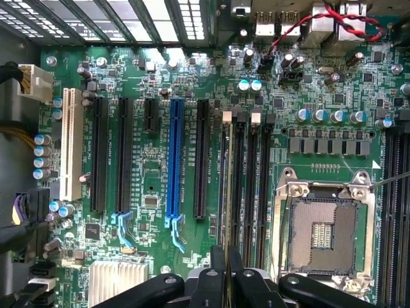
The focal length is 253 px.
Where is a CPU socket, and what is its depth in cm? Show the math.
Pixel: (320, 231)
Edge pixels: (272, 230), (373, 234)
Span in pixels = √((373 − 272)² + (234 − 230)²) = 101 px
True span ≈ 7.8 cm
Depth = focal length × true span ÷ span in pixels = 253 × 7.8 ÷ 101 = 19.5 cm
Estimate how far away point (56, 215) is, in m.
0.20
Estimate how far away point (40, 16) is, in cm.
16.3
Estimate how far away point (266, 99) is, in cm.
19.7
